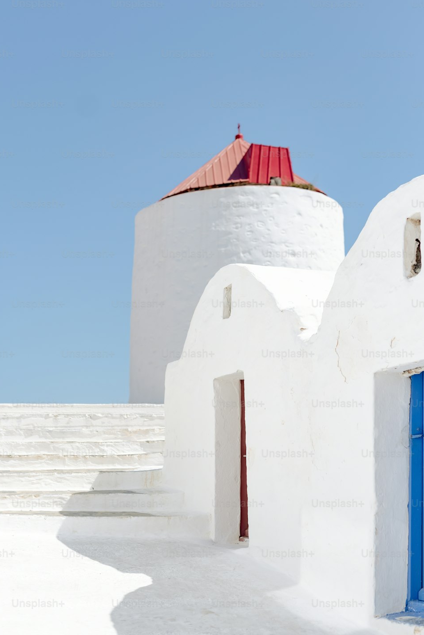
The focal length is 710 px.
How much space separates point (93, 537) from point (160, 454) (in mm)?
2549

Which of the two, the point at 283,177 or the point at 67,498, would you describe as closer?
the point at 67,498

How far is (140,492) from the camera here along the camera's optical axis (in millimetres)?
7758

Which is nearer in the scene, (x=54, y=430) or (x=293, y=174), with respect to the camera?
(x=54, y=430)

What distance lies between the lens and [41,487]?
7.84 meters

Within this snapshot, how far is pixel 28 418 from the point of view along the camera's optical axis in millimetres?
9605

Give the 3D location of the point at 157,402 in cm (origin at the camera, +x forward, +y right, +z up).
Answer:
(1312, -100, -158)

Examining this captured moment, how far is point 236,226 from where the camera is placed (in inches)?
528

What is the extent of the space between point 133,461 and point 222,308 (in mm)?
2748

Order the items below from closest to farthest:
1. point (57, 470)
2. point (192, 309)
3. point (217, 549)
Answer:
point (217, 549) → point (57, 470) → point (192, 309)

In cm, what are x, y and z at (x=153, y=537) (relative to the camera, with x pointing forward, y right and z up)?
(683, -57, -213)

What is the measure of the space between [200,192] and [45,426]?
6.05 metres

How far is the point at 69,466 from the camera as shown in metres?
8.40

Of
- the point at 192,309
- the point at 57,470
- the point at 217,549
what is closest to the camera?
the point at 217,549

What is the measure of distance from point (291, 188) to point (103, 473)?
758cm

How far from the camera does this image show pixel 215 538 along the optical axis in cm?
694

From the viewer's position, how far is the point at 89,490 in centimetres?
794

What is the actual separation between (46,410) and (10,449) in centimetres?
157

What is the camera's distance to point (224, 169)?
14.4 metres

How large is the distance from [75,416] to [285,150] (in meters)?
7.75

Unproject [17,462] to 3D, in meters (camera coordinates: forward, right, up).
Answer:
(8.20, -2.26, -1.67)

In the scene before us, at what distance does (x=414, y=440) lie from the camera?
14.5ft

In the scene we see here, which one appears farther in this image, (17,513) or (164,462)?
(164,462)
